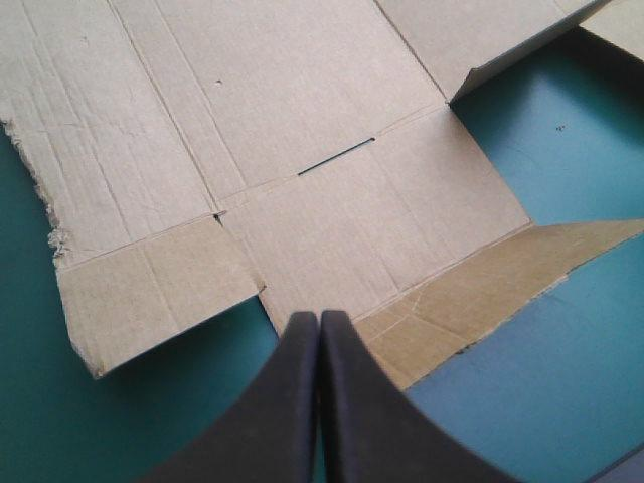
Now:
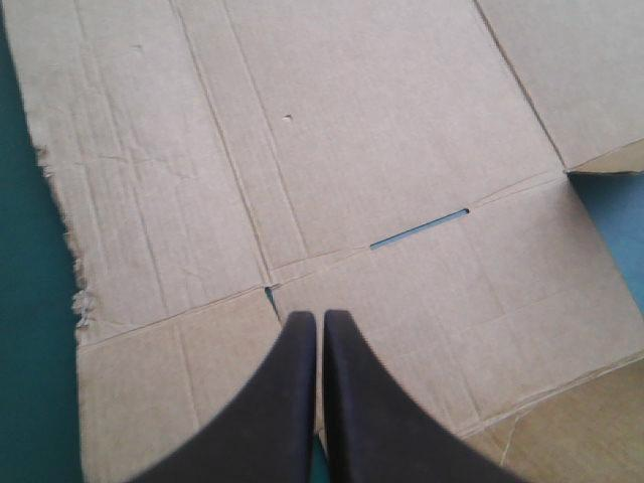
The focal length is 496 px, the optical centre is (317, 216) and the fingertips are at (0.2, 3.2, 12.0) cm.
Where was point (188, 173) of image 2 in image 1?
[137, 132]
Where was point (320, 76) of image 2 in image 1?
[242, 48]
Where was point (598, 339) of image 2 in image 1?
[485, 222]
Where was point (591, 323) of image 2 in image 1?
[478, 211]
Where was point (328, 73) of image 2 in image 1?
[248, 46]
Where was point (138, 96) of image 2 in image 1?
[87, 75]
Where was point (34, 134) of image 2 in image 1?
[0, 111]
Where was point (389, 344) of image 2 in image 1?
[321, 244]
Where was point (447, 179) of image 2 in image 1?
[354, 117]
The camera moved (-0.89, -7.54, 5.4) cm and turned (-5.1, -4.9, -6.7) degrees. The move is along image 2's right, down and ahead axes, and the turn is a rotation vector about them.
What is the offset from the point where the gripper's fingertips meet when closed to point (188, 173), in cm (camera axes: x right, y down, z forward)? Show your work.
Match in image 1: (137, 132)
Lens distortion: small
Corrected for the turn = (137, 132) rotated by (5.1, 4.9, 6.7) degrees = (194, 71)
Disparity in y = 71 - 173 = -102 px
Pixels from centre = 71 - 216 = -145 px
Depth = (focal length * move down - pixels from centre * move ahead) / disparity = (496 * (-7.54) - (-145) * 5.4) / (-102) = (-3739.84 - (-783)) / (-102) = -2956.84 / (-102) = 29.0 cm
Right of the camera = (x - centre x) * depth / focal length = (188 - 317) * 29.0 / 496 = -7.5 cm
Down from the camera = (y - centre y) * depth / focal length = (173 - 216) * 29.0 / 496 = -2.5 cm
From the fingertips = (right, down, depth) - fingertips = (-7.5, -2.5, 29.0) - (0.2, 3.2, 12.0) = (-7.7, -5.7, 17.0) cm
Between the fingers? no
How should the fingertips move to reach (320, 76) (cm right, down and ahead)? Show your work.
Match in image 1: (242, 48)
Lens distortion: small
Corrected for the turn = (242, 48) rotated by (5.1, 4.9, 6.7) degrees = (306, -7)
Disparity in y = -7 - 76 = -83 px
Pixels from centre = -7 - 216 = -223 px
Depth = (focal length * move down - pixels from centre * move ahead) / disparity = (496 * (-7.54) - (-223) * 5.4) / (-83) = (-3739.84 - (-1204.2)) / (-83) = -2535.64 / (-83) = 30.5 cm
Right of the camera = (x - centre x) * depth / focal length = (320 - 317) * 30.5 / 496 = 0.2 cm
Down from the camera = (y - centre y) * depth / focal length = (76 - 216) * 30.5 / 496 = -8.6 cm
From the fingertips = (right, down, depth) - fingertips = (0.2, -8.6, 30.5) - (0.2, 3.2, 12.0) = (0.0, -11.8, 18.5) cm
Between the fingers? no
